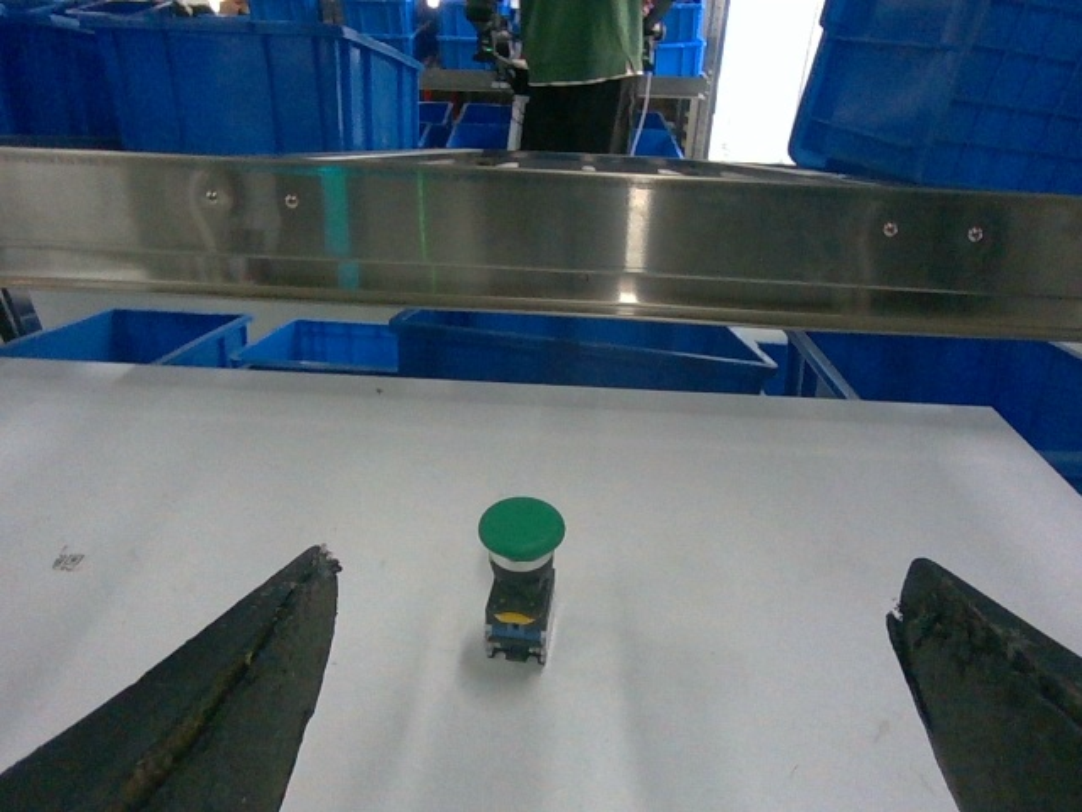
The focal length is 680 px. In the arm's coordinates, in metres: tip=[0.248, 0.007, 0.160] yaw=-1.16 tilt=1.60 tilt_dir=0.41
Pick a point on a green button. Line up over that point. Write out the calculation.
Green button: at (521, 574)
Spot straight below the gripper: below the image
Offset right in the image ≈ -0.022 m
Offset up in the image ≈ 0.152 m
Image right, in the arm's axes = (cos(yaw), sin(yaw)) = (cos(-1.16), sin(-1.16)) = (0.399, -0.917)
Image up, in the arm's axes = (-sin(yaw), cos(yaw)) = (0.917, 0.399)
Move = offset right · image right + offset up · image up = -0.022 · (0.399, -0.917) + 0.152 · (0.917, 0.399) = (0.131, 0.081) m
Target = tip + move = (0.248, 0.007) + (0.131, 0.081) = (0.379, 0.088) m
Distance to move = √(0.131² + 0.081²) = 0.154 m
Lined up before moving (within 0.02 m)? 0.154 ≥ 0.02, so no
